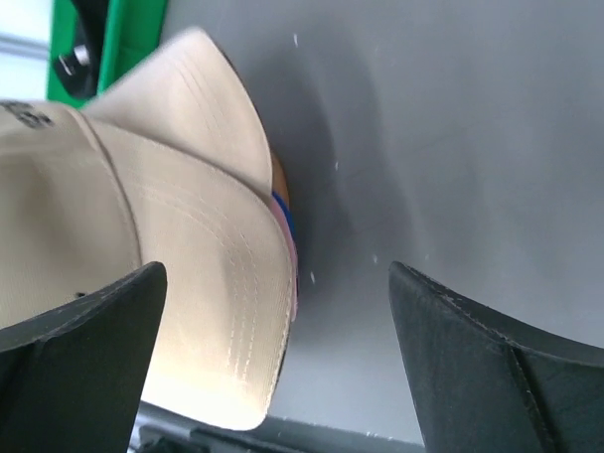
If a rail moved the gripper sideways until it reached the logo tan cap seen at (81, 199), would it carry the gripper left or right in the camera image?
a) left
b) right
a
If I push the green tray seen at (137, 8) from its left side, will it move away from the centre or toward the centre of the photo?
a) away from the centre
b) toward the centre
b
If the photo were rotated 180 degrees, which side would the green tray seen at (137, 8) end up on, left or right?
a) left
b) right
b
